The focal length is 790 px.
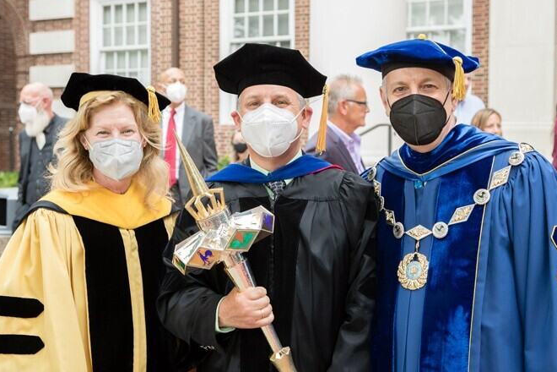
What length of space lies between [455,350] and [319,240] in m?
0.56

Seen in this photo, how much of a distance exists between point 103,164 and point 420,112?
119 centimetres

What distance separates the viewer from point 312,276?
2600mm

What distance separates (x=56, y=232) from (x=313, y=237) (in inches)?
37.8

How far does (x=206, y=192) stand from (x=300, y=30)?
38.5 ft

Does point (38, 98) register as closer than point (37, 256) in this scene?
No

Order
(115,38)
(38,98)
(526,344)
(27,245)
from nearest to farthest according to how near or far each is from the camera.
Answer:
(526,344)
(27,245)
(38,98)
(115,38)

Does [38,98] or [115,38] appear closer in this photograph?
[38,98]

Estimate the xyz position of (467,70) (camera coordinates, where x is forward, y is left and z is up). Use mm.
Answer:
(2796, -670, 407)

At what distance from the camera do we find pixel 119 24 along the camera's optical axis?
15.7 metres

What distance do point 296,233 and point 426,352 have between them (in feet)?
1.88

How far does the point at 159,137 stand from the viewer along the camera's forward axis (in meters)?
3.21

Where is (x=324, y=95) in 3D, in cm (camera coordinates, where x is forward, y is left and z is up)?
(289, -17, 33)

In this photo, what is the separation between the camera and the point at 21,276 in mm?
2839

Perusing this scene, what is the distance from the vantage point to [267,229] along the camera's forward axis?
234 centimetres

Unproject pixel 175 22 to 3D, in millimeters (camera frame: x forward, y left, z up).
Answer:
(14840, 1925, 3042)

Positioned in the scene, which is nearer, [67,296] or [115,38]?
[67,296]

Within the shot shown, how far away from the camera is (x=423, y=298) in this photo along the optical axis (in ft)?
8.35

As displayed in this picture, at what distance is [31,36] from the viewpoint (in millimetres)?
16381

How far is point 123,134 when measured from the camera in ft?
9.85

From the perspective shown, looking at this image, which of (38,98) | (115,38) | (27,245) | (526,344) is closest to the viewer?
(526,344)

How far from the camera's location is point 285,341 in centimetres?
260

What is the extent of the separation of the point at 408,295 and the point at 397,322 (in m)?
0.10
